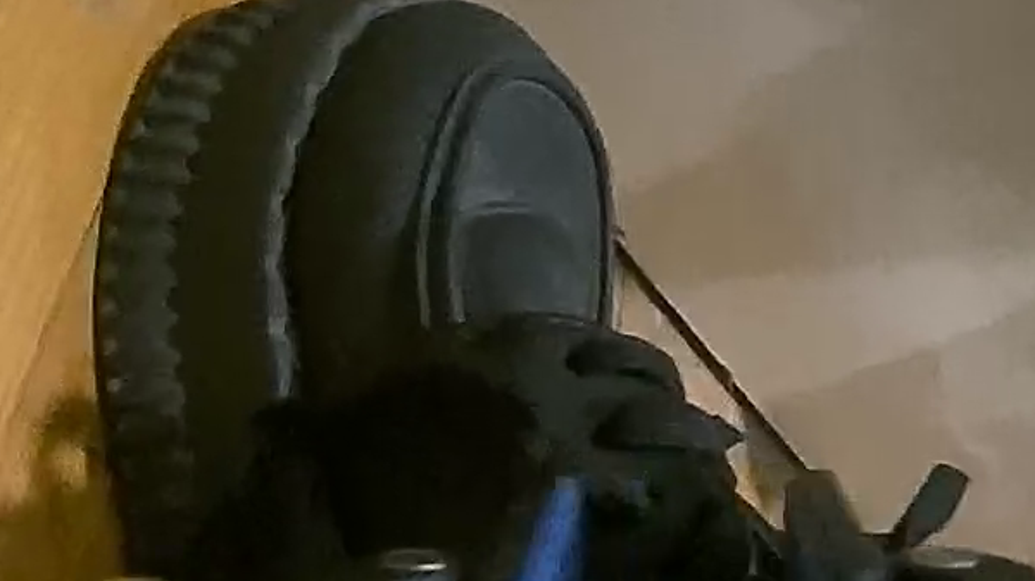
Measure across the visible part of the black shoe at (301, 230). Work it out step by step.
Physical span ≈ 10.9 cm
Edges: (96, 354), (562, 73)
Apparent span = √((562 − 96)² + (354 − 73)²) = 544 px
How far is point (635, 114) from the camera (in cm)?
39.4
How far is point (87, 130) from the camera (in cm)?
23.7
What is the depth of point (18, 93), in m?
0.221
